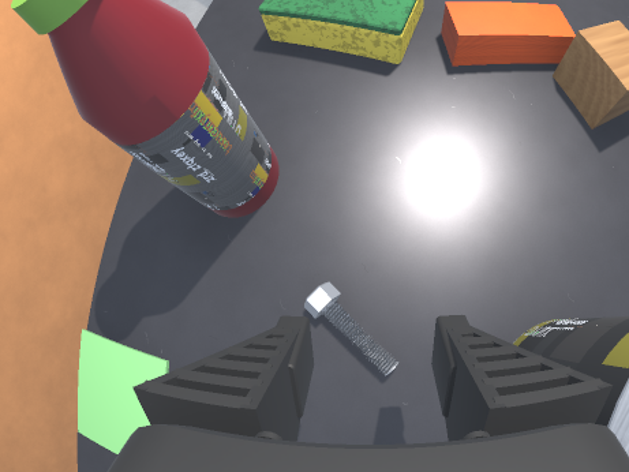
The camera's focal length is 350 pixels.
Prompt: I want the one farther from the camera, the block at pixel column 505, row 33 or the tile at pixel column 112, row 389. Tell me briefly.
Response: Farther: the tile

Prompt: I want to know how far the sponge at pixel column 345, row 7 is from the camera. Answer in millimeters. Answer in a sentence.
Response: I'd say 185 millimeters.

Prompt: What's farther from the viewpoint: the spot at column 422, row 71 or the bottle at pixel column 148, row 79? Tell me briefly.
Response: Looks like the spot at column 422, row 71.

Prompt: Now find how far the tile at pixel column 112, row 389 is from the spot at column 422, row 71. Answer in millimeters. Tell me briefly.
Response: About 289 millimeters, straight-line.

